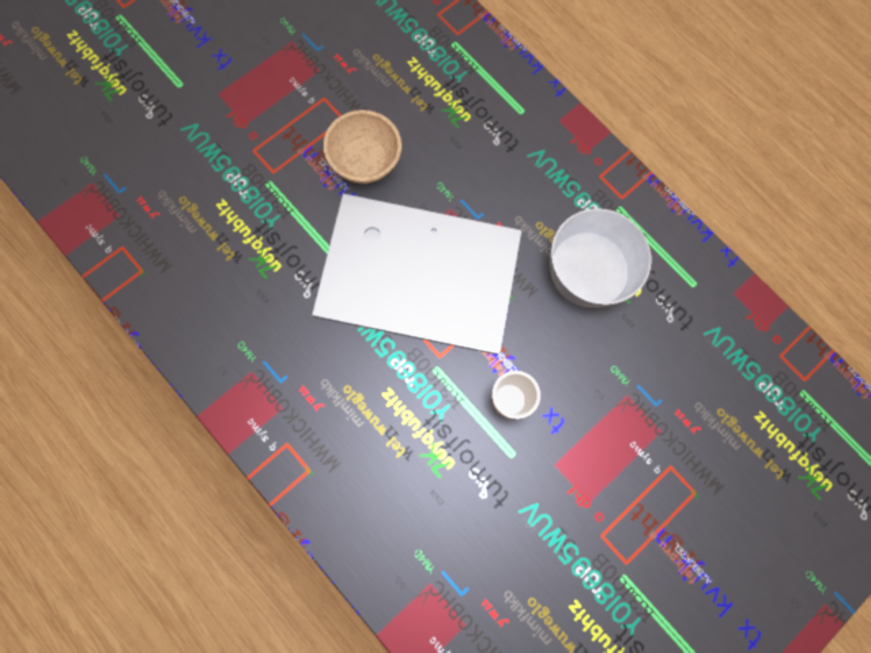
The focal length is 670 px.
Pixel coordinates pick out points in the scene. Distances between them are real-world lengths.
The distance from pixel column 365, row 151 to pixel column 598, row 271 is 31.3 centimetres.
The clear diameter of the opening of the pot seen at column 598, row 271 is 10.8 centimetres.
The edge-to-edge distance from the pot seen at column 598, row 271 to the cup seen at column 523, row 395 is 10.3 centimetres.
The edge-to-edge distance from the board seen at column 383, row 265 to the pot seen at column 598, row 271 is 3.8 centimetres.
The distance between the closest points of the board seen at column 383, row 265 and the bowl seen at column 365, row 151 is 1.6 centimetres.
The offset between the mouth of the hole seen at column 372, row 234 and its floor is 0.7 centimetres.
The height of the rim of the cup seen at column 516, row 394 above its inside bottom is 4.4 centimetres.
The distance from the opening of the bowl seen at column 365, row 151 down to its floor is 2.9 centimetres.
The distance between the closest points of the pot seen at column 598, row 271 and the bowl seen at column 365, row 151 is 20.2 centimetres.
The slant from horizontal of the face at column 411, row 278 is 0 degrees.
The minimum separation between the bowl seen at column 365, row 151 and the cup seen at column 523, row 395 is 26.8 centimetres.
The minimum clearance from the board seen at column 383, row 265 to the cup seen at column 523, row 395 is 3.2 centimetres.
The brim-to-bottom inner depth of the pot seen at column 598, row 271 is 4.7 centimetres.
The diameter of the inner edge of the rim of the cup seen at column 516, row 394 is 4.5 centimetres.
